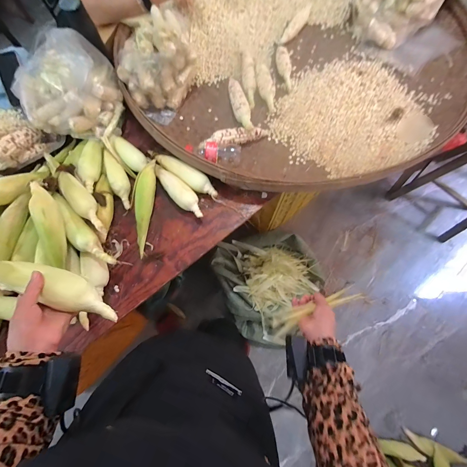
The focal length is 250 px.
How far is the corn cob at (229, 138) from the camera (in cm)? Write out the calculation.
Endpoints: (203, 141), (268, 135)
Physical size ≈ 20.4 cm
Size in pixels = √((268 − 203)² + (141 − 135)²) = 65 px
Distance from the camera = focal length × physical size ÷ size in pixels = 250 × 20.4 ÷ 65 = 78.5 cm
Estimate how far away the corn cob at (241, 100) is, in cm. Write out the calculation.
Endpoints: (231, 78), (247, 129)
Physical size ≈ 17.4 cm
Size in pixels = √((247 − 231)² + (129 − 78)²) = 53 px
Distance from the camera = focal length × physical size ÷ size in pixels = 250 × 17.4 ÷ 53 = 82.1 cm
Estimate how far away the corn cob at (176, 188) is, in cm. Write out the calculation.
Endpoints: (154, 169), (202, 214)
Physical size ≈ 19.6 cm
Size in pixels = √((202 − 154)² + (214 − 169)²) = 66 px
Distance from the camera = focal length × physical size ÷ size in pixels = 250 × 19.6 ÷ 66 = 74.2 cm
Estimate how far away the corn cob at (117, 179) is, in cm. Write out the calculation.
Endpoints: (103, 152), (130, 207)
Physical size ≈ 18.2 cm
Size in pixels = √((130 − 103)² + (207 − 152)²) = 61 px
Distance from the camera = focal length × physical size ÷ size in pixels = 250 × 18.2 ÷ 61 = 74.6 cm
